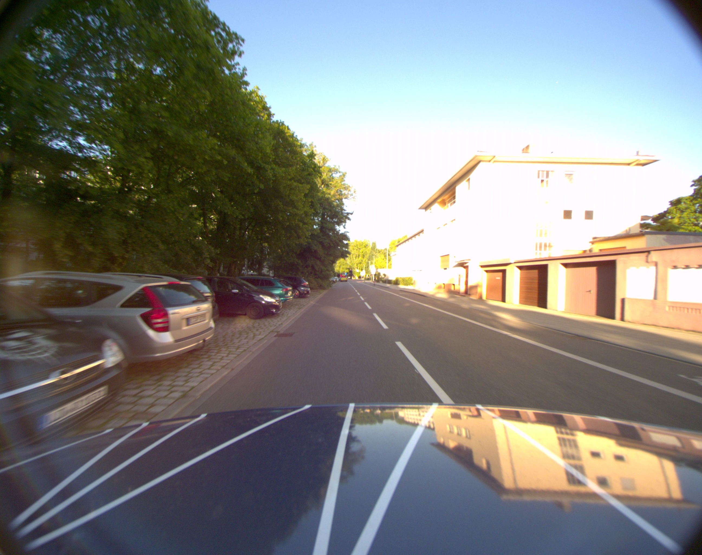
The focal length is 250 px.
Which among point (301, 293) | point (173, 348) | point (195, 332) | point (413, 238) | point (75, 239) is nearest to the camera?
point (173, 348)

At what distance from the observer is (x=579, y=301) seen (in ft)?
35.8

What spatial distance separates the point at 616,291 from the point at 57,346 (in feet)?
47.2

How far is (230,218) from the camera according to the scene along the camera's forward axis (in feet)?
29.7

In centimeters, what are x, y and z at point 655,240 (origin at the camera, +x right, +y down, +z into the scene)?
(1863, -241, 1513)

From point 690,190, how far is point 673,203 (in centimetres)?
223

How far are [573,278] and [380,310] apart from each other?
29.1 ft

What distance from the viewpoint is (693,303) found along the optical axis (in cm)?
710

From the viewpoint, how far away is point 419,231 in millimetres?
63237

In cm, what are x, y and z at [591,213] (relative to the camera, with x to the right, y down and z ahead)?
(1800, -499, 1857)

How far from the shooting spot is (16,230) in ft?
17.3

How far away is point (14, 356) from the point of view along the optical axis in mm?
2142

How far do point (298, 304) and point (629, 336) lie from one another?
1351 centimetres

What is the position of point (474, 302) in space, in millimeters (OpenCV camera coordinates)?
(8954, 1597, 17999)

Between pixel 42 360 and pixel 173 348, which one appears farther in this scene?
pixel 173 348

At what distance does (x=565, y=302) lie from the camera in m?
11.6

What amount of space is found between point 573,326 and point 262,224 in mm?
16786

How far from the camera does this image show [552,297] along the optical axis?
39.3 ft

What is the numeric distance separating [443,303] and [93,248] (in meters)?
17.6

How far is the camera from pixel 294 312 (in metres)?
11.7

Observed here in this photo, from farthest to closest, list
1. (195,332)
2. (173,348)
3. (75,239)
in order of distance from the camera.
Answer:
(75,239) > (195,332) > (173,348)

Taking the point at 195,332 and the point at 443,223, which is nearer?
the point at 195,332

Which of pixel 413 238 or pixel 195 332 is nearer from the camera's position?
pixel 195 332
